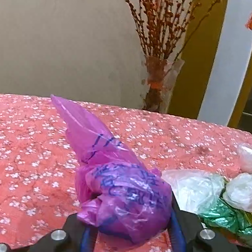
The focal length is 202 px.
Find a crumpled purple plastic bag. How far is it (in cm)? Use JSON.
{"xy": [121, 196], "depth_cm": 9.1}
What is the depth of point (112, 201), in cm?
9.0
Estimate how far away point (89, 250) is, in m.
0.077
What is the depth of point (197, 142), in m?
0.424
